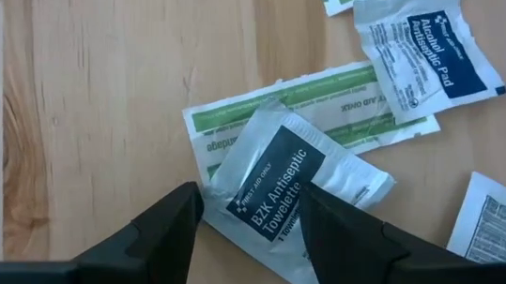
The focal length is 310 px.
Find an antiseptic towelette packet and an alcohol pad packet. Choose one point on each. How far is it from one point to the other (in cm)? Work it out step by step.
Antiseptic towelette packet: pixel (280, 191), depth ≈ 11.0 cm
Alcohol pad packet: pixel (421, 46), depth ≈ 11.9 cm
Offset in the image plane ≈ 8.0 cm
Depth offset = 11.9 − 11.0 = 0.9 cm
Total distance = √(offset in the image plane² + depth offset²) = √(8.0² + 0.9²) = 8.1 cm
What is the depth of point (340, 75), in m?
0.117
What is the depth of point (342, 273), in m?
0.074
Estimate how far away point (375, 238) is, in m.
0.067
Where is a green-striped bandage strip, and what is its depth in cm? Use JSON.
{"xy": [317, 108], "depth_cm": 11.7}
